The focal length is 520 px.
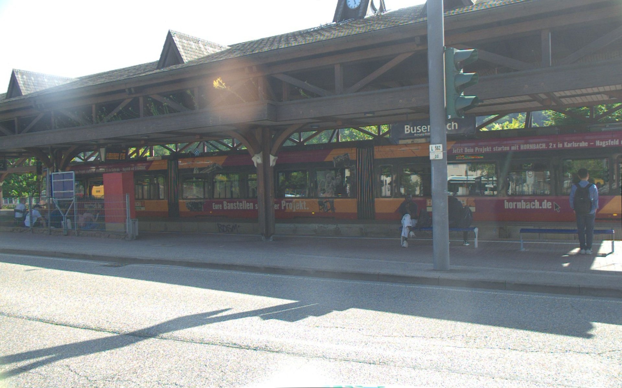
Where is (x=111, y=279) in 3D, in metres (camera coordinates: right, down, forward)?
(-3.62, 1.51, 9.26)

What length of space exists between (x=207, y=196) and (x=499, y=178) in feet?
48.0

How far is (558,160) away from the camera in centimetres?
1822

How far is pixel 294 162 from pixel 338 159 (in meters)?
2.28

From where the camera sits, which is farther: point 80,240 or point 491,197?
point 491,197

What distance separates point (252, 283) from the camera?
8.81 m

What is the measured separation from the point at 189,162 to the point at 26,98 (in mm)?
7750

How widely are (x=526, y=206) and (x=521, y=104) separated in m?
7.97

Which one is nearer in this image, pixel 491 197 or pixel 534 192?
pixel 491 197

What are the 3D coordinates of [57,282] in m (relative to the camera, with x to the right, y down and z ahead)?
(-4.58, 1.55, 9.27)

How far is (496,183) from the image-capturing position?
1936 centimetres

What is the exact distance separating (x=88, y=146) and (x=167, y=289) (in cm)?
1184

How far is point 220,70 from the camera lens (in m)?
14.8

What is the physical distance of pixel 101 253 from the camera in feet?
40.8

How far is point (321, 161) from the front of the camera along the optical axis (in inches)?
900

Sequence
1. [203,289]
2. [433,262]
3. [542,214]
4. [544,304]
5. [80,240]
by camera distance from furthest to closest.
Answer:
[542,214], [80,240], [433,262], [203,289], [544,304]

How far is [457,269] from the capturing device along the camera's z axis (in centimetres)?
933

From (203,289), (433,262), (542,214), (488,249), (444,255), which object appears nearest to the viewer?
(203,289)

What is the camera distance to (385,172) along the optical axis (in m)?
23.7

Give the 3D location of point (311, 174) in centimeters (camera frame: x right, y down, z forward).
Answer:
(-21, -70, 2321)

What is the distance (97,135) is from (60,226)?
13.0 feet

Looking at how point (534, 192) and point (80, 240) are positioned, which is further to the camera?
point (534, 192)

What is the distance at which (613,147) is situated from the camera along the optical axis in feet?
57.1
